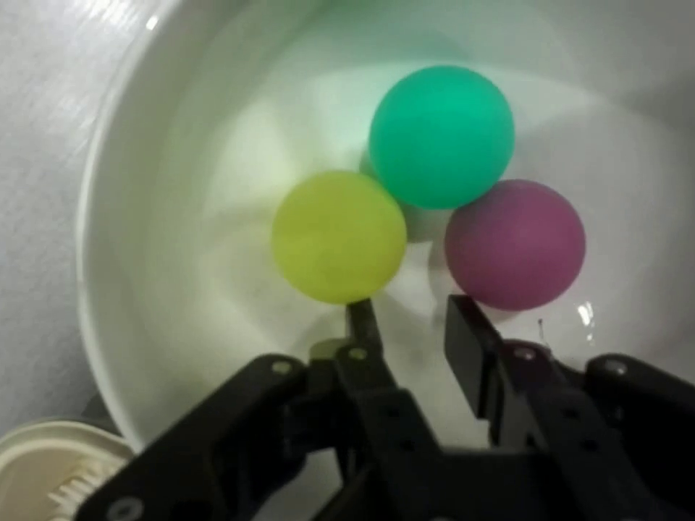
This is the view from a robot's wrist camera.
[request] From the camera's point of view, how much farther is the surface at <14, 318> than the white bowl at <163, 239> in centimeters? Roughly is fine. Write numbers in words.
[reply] five centimetres
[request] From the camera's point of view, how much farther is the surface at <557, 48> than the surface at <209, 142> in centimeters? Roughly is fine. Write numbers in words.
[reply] three centimetres
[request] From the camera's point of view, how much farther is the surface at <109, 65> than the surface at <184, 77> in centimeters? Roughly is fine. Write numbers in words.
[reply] five centimetres
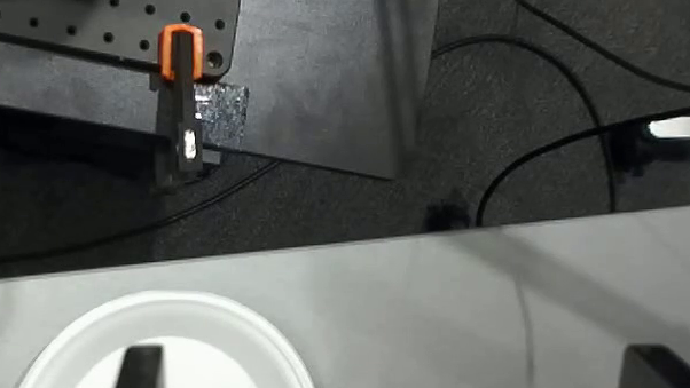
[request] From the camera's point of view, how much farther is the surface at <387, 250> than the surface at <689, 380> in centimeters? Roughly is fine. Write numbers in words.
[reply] fifty-one centimetres
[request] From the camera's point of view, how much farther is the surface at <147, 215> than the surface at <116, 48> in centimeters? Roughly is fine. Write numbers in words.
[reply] seventy-eight centimetres
